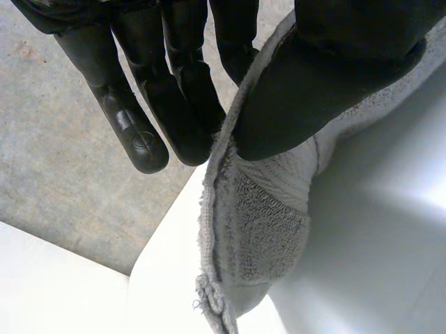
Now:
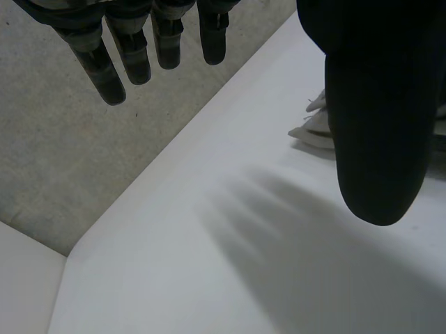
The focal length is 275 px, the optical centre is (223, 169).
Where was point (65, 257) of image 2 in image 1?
[128, 276]
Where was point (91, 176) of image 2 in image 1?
[140, 193]
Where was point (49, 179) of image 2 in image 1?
[101, 203]
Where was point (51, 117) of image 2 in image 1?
[94, 142]
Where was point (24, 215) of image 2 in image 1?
[84, 240]
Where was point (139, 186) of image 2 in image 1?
[187, 196]
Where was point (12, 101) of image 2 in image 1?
[59, 133]
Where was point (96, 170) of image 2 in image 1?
[143, 187]
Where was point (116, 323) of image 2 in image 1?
out of view
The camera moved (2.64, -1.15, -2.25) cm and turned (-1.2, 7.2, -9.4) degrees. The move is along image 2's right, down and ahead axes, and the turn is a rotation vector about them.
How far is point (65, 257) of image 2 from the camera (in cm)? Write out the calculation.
Same point in image 1: (128, 276)
Lens distortion: small
With the camera's turn undone = (128, 276) rotated by (1.2, -7.2, 9.4) degrees = (71, 255)
Parallax in x = 71 - 65 = 6 px, too small to triangulate
Estimated depth ~ 62.6 cm
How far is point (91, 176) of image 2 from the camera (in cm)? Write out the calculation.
Same point in image 1: (140, 193)
Lens distortion: small
With the camera's turn undone = (140, 193) rotated by (1.2, -7.2, 9.4) degrees = (98, 171)
Parallax in x = 98 - 91 = 7 px, too small to triangulate
Estimated depth ~ 62.4 cm
